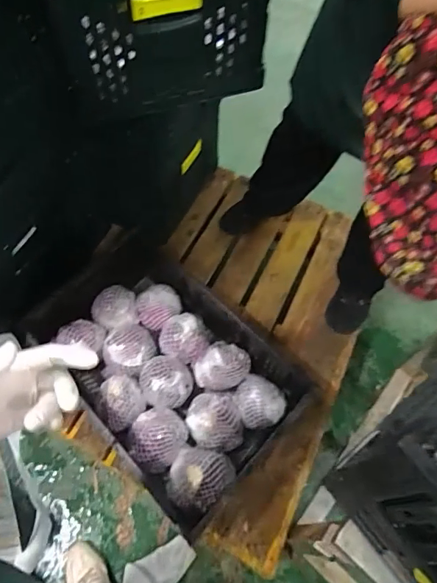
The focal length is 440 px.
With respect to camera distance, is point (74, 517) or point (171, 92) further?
point (74, 517)

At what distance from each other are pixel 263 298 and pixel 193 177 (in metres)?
0.415

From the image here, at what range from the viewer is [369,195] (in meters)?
0.435

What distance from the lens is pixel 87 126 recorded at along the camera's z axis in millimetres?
898

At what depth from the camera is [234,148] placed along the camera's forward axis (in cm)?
198.1

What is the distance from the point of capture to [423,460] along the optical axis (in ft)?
1.435

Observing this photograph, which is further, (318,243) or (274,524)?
(318,243)

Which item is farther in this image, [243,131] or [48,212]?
[243,131]

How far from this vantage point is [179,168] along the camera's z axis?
116.4cm

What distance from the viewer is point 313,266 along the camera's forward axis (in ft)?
4.529

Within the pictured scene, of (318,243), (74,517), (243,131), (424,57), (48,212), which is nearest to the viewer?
(424,57)

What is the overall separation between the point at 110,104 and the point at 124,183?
0.279 m

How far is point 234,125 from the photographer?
189.7 cm

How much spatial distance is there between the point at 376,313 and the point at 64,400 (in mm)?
1261

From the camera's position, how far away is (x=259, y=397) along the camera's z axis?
1.118 meters

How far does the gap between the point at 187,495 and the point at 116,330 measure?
402 millimetres

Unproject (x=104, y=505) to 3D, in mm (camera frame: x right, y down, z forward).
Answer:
(-306, 548, 1238)

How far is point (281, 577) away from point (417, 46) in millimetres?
1207

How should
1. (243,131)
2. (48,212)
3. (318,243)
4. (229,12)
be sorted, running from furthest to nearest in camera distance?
(243,131), (318,243), (48,212), (229,12)

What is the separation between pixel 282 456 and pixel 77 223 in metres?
0.772

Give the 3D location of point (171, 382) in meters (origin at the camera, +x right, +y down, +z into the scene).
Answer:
(-0.116, 0.210, 1.103)

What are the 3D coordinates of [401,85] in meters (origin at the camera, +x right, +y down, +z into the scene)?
(0.153, -0.173, 0.368)

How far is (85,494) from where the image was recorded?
4.083 feet
